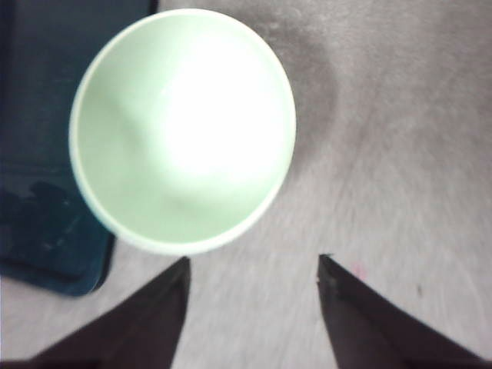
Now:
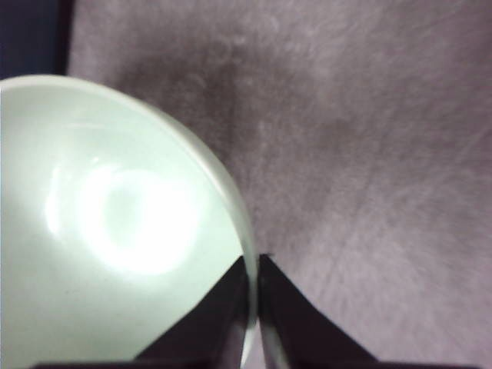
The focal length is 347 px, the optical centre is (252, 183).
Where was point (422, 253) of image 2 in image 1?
[409, 169]
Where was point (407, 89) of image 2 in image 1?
[392, 53]
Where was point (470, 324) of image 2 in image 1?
[449, 222]
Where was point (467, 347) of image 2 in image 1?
[449, 241]
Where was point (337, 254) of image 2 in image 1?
[347, 174]
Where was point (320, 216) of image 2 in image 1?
[333, 147]
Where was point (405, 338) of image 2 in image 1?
[400, 237]
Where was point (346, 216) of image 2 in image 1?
[352, 145]
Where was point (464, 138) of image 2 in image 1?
[435, 85]
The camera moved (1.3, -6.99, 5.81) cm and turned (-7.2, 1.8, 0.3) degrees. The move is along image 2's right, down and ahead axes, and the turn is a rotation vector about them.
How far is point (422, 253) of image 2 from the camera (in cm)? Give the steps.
Same point in image 1: (409, 169)
Lens distortion: small
With the camera's turn undone = (409, 169) rotated by (7.2, -1.8, -0.3) degrees = (398, 125)
Shift in y = 125 - 253 = -128 px
Pixels from centre = 125 - 183 = -58 px
Depth = (focal length * move down - pixels from centre * move ahead) / shift = (347 * (-6.99) - (-58) * 5.81) / (-128) = (-2425.53 - (-336.98)) / (-128) = -2088.55 / (-128) = 16.3 cm
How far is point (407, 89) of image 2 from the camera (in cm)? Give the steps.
Same point in image 1: (392, 53)
Lens distortion: small
With the camera's turn undone = (392, 53) rotated by (7.2, -1.8, -0.3) degrees = (386, 2)
Shift in y = 2 - 89 = -87 px
Pixels from centre = 2 - 183 = -181 px
Depth = (focal length * move down - pixels from centre * move ahead) / shift = (347 * (-6.99) - (-181) * 5.81) / (-87) = (-2425.53 - (-1051.61)) / (-87) = -1373.92 / (-87) = 15.8 cm
